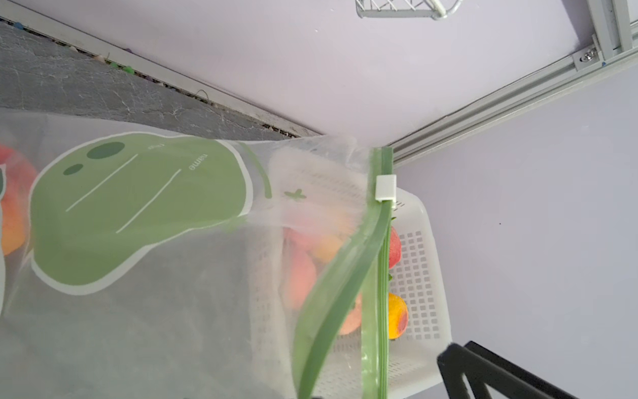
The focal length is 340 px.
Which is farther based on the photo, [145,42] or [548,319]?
[548,319]

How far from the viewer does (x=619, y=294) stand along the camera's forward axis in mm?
490

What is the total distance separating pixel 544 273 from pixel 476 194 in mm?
157

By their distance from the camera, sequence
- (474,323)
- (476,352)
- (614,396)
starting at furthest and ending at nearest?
1. (474,323)
2. (614,396)
3. (476,352)

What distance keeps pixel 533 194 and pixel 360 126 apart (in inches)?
11.72

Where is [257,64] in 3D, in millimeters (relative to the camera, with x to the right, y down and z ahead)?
(-83, -166, 463)

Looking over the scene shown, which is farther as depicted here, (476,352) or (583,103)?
(583,103)

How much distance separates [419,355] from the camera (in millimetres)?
517

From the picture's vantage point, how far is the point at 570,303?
1.711 feet

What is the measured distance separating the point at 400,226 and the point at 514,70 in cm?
27.8

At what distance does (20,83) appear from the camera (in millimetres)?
294

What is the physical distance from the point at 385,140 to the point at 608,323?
43.5cm

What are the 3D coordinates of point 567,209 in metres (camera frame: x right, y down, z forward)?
(0.369, 0.017, 0.542)

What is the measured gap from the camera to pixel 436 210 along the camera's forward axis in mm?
672

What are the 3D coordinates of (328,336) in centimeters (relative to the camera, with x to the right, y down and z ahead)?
(0.2, 2.8, 7.3)

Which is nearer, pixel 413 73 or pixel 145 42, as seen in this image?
pixel 145 42

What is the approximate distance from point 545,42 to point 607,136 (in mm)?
153

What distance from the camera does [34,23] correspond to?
320 millimetres

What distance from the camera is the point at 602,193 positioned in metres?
0.519

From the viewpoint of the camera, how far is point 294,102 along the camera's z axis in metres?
0.545

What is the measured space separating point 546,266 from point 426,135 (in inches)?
11.32

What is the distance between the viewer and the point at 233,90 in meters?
0.497

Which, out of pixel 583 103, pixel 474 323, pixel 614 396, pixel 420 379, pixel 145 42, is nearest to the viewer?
pixel 145 42
